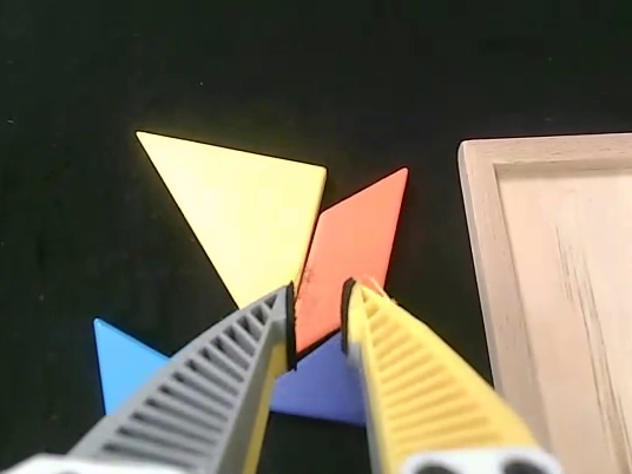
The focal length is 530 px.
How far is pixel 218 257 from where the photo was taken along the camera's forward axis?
0.18m

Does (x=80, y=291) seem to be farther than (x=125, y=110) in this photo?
No

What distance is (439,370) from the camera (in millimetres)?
101

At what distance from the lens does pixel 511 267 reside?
172 mm

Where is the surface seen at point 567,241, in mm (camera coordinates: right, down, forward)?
(83, 1, 177)

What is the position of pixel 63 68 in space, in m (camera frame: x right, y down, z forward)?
(-0.098, -0.065, 0.208)

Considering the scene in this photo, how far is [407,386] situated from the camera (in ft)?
0.33

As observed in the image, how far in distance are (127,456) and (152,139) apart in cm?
13.6

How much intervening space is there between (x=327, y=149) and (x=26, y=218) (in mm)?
106

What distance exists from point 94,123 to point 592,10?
0.658 ft

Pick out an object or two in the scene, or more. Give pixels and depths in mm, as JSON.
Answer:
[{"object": "blue triangle", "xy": [122, 362], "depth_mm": 161}, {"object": "orange parallelogram", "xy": [356, 238], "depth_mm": 176}, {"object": "yellow triangle", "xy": [241, 198], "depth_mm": 184}]

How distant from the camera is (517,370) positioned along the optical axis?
0.525 feet

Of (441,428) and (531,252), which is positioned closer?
(441,428)

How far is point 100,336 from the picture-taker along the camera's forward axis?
165mm

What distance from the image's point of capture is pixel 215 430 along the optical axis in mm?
87

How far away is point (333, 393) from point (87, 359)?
0.08m

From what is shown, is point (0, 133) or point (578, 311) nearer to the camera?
point (578, 311)

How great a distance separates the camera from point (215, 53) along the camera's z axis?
209mm
